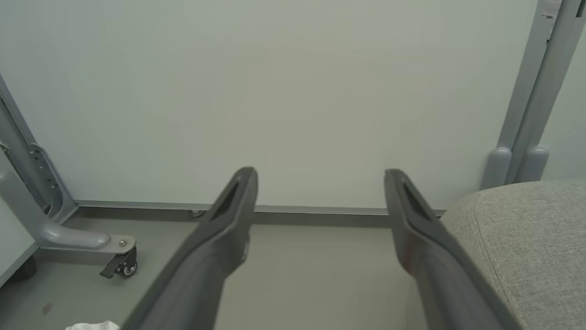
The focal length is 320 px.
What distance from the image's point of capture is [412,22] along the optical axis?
1.529ft

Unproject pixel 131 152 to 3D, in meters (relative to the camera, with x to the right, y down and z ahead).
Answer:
(-0.338, -0.027, 0.682)

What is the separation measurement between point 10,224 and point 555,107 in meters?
1.02

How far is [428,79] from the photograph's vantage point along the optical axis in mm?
512

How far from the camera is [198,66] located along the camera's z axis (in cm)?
55.3

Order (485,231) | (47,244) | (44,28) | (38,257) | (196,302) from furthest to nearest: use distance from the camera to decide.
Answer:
(38,257), (47,244), (44,28), (485,231), (196,302)

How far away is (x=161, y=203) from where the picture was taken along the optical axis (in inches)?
29.98

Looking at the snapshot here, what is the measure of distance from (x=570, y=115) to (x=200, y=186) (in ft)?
2.35

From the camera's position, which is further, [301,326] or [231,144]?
[231,144]

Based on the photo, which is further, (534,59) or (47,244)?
(47,244)

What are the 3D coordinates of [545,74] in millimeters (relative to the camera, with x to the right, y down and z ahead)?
(407, -145, 479)

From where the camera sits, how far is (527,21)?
0.44m

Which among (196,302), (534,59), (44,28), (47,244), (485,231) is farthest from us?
(47,244)

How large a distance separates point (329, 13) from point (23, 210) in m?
0.68

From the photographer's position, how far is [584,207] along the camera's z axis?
10.78 inches

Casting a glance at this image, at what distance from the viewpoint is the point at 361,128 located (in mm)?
579

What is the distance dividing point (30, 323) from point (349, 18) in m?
0.80

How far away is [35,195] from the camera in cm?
72.8

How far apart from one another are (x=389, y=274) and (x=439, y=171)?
0.750ft

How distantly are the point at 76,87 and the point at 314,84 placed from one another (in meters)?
0.45

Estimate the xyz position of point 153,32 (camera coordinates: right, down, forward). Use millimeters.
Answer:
(-233, -220, 528)

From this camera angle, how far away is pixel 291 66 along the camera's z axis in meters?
0.53

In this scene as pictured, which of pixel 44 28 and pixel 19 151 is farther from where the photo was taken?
pixel 19 151
